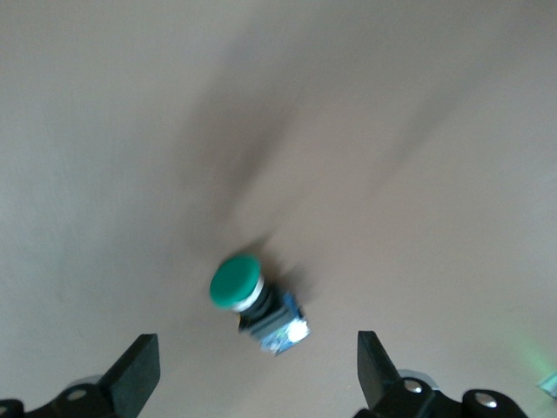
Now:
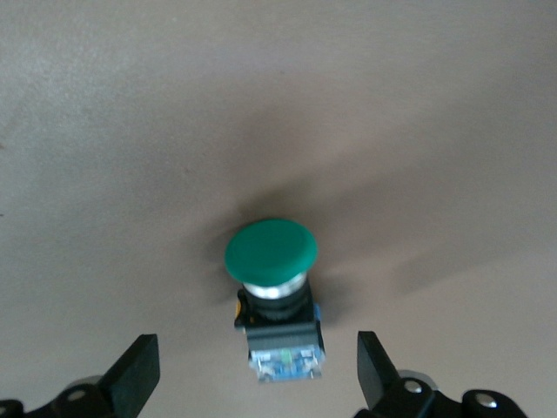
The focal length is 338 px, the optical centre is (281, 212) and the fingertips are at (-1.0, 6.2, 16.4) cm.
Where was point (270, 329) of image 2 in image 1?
[260, 323]
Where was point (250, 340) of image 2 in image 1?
[253, 334]
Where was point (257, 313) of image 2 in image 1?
[247, 317]
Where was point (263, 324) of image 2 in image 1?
[254, 322]
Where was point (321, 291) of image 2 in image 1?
[289, 281]
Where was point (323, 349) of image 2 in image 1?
[304, 317]
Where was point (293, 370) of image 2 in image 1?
[290, 338]
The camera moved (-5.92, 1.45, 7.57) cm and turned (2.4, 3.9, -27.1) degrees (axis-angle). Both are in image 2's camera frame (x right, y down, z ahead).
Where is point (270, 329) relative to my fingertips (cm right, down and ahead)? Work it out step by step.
Same point in image 1: (260, 323)
Lens distortion: small
Corrected for the turn = (260, 323) rotated by (-2.4, -3.9, 27.1) degrees = (184, 312)
Parallax in x = 184 - 270 = -86 px
Pixels from centre = 184 - 281 = -97 px
Depth = (focal length · move right - pixels from centre · move ahead) / parallax = (338 · (-5.92) - (-97) · 7.57) / (-86) = (-2000.96 - (-734.29)) / (-86) = -1266.67 / (-86) = 14.7 cm
Right of the camera = (x - centre x) · depth / focal length = (270 - 281) · 14.7 / 338 = -0.5 cm
Down from the camera = (y - centre y) · depth / focal length = (329 - 212) · 14.7 / 338 = 5.1 cm
From the fingertips = (right, down, depth) - fingertips = (-0.5, 5.1, 14.7) - (-1.0, 6.2, 16.4) = (0.5, -1.1, -1.7) cm
Would the fingertips close on that exact spot? maybe
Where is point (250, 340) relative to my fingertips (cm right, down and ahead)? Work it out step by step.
Same point in image 1: (253, 334)
Lens distortion: small
Corrected for the turn = (253, 334) rotated by (-2.4, -3.9, 27.1) degrees = (172, 319)
Parallax in x = 172 - 250 = -78 px
Pixels from centre = 172 - 281 = -109 px
Depth = (focal length · move right - pixels from centre · move ahead) / parallax = (338 · (-5.92) - (-109) · 7.57) / (-78) = (-2000.96 - (-825.13)) / (-78) = -1175.83 / (-78) = 15.1 cm
Right of the camera = (x - centre x) · depth / focal length = (250 - 281) · 15.1 / 338 = -1.4 cm
Down from the camera = (y - centre y) · depth / focal length = (340 - 212) · 15.1 / 338 = 5.7 cm
From the fingertips = (right, down, depth) - fingertips = (-1.4, 5.7, 15.1) - (-1.0, 6.2, 16.4) = (-0.4, -0.5, -1.3) cm
Would the fingertips close on that exact spot? yes
